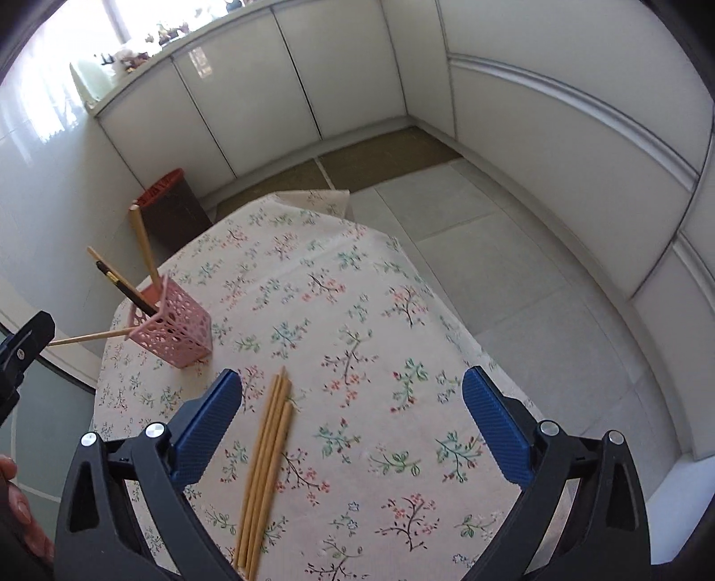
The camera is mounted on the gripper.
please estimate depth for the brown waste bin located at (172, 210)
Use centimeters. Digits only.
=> 78.6
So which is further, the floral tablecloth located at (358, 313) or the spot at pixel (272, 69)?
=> spot at pixel (272, 69)
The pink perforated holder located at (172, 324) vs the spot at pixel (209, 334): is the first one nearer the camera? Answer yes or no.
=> yes
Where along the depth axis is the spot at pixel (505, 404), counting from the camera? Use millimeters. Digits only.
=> 79
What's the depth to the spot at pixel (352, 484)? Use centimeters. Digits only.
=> 20.0
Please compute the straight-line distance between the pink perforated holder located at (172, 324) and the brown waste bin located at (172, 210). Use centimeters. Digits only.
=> 75.2
